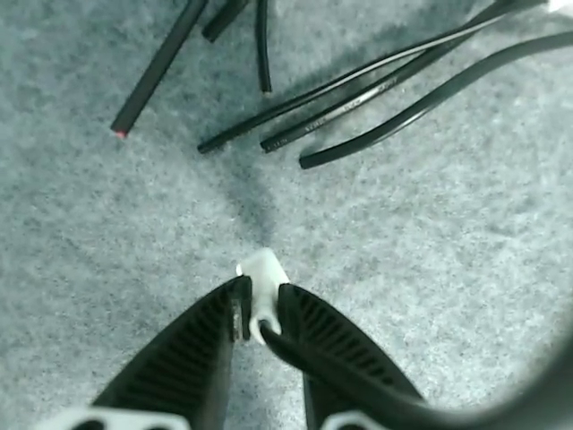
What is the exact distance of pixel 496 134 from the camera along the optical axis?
168 mm

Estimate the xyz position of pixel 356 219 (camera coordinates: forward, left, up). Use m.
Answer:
(0.173, -0.025, -0.002)

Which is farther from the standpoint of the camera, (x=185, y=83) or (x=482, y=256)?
(x=482, y=256)

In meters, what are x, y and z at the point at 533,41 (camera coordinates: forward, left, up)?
(0.157, -0.091, 0.067)

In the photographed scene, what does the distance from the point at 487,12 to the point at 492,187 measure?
2.69 inches

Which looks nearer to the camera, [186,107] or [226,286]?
[226,286]

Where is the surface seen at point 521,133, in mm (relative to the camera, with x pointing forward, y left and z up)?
(168, -92, 34)

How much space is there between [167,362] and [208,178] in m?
0.090

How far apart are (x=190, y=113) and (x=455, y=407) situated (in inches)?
7.09

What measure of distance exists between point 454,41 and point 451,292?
0.343 feet

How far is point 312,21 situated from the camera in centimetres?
15.5

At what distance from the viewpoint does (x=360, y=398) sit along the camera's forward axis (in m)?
0.076

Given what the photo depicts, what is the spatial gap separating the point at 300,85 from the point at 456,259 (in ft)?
0.329

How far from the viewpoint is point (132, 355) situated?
0.594ft

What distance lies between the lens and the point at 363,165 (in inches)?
6.61

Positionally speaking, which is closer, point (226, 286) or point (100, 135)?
point (226, 286)

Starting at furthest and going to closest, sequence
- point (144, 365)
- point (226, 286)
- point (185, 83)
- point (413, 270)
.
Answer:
point (413, 270)
point (185, 83)
point (226, 286)
point (144, 365)

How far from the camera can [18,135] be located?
159mm

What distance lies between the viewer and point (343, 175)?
0.552 feet

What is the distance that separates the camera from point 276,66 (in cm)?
15.8

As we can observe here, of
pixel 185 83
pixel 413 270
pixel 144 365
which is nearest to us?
pixel 144 365

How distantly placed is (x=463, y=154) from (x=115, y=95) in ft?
0.466

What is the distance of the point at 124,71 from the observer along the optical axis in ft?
0.512
